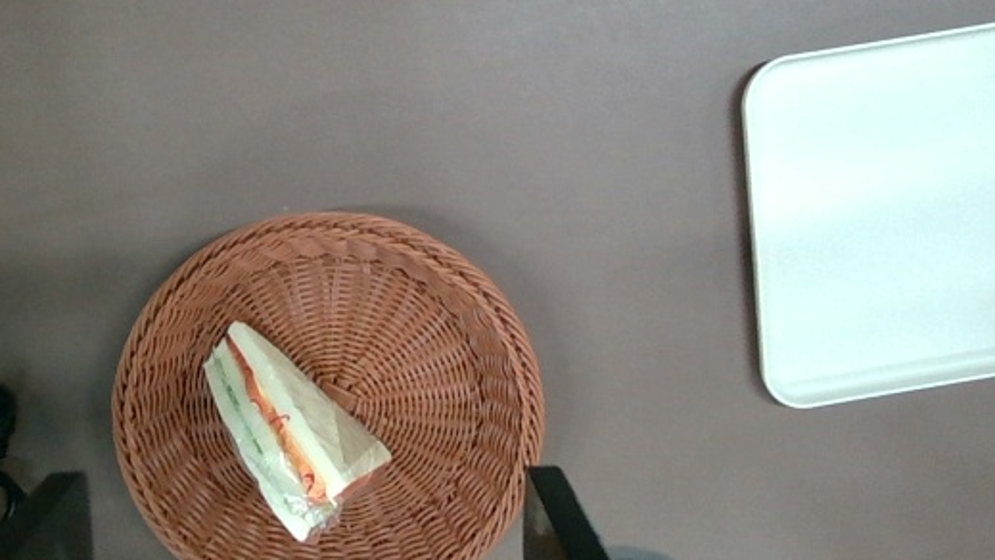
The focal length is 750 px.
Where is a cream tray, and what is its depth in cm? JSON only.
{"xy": [896, 223], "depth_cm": 54.9}
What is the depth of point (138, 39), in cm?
51.2
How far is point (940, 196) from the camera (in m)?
0.547
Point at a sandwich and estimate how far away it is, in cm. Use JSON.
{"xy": [286, 426], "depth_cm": 46.3}
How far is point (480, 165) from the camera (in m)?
0.535
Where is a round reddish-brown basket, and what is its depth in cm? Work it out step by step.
Pixel: (436, 317)
Edge pixels: (112, 414), (543, 414)
Apparent span = 543 - 112 = 431 px
True span ≈ 29.1 cm
Distance = focal length * true span / apparent span = 750 * 29.1 / 431 = 50.6 cm
